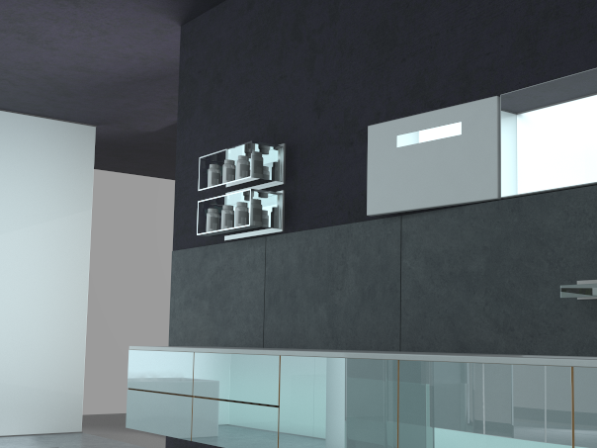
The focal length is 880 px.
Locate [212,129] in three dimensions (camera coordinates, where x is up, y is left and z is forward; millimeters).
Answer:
(746, 678, 6966)

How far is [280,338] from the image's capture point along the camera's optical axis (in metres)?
5.88

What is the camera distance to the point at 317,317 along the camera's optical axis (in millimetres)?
5557

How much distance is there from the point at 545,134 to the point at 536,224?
1.42 ft

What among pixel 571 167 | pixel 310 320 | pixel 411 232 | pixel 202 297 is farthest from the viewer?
pixel 202 297

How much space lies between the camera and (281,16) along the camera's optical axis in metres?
6.29

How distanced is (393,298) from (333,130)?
1.26 metres

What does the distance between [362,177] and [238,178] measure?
1.12m

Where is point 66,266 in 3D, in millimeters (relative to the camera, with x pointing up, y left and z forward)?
(-518, 2804, 10762)

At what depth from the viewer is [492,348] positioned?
14.2ft

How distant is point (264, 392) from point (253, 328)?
151cm

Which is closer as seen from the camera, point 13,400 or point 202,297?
point 202,297

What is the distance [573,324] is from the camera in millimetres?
3950

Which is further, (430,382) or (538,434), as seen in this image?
(430,382)

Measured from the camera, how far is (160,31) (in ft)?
25.3

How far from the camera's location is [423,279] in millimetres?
4796

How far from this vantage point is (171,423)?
5492 millimetres

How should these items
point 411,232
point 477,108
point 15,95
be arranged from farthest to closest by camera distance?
point 15,95 > point 411,232 > point 477,108

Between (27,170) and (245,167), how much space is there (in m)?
5.30

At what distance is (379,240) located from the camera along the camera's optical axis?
514cm

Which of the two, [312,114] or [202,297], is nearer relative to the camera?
[312,114]

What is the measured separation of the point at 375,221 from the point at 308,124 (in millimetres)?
1024

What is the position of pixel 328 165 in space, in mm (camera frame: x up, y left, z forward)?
(375, -196, 5652)
